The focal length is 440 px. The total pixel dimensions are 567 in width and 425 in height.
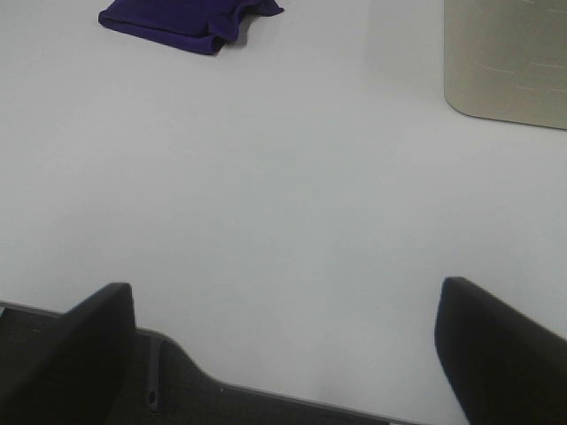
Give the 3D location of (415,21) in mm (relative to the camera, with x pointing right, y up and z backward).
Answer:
(160, 213, -541)

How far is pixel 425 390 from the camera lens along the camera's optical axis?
1.049 feet

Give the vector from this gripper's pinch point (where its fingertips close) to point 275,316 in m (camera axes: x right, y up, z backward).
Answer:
(-0.007, -0.063, -0.230)

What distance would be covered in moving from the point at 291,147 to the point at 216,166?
0.249 ft

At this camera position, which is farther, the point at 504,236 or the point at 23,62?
the point at 23,62

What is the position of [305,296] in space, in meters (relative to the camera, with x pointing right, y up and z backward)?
(0.017, -0.080, -0.359)

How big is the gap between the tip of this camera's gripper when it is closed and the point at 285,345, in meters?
0.23

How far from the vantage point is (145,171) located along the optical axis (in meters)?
0.43

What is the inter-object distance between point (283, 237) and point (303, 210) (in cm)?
3.3

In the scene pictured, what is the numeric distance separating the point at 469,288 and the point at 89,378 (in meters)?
0.09

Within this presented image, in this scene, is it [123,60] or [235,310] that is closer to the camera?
[235,310]

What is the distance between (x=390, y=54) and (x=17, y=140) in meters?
0.41

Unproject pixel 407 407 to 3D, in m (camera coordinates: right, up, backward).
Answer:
(0.087, -0.148, -0.314)

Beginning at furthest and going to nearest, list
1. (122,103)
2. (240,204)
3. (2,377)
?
(122,103) > (240,204) > (2,377)

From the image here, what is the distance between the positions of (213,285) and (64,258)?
13.3cm

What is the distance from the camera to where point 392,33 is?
0.53 m

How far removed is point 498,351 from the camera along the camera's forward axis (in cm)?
9.1

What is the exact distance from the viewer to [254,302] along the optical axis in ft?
1.17

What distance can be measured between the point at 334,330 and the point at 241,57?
32.8cm

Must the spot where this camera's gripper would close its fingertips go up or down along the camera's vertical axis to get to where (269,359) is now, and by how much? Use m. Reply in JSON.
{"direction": "down", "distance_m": 0.090}

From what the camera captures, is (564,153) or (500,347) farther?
(564,153)

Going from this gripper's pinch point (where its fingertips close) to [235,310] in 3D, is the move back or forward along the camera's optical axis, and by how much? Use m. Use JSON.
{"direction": "forward", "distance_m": 0.234}

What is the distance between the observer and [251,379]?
0.33 meters

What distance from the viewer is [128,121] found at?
46.5 centimetres

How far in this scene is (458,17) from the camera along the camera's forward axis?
1.383 feet

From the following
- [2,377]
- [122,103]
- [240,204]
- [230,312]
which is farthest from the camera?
[122,103]

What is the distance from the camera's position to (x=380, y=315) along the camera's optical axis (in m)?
0.35
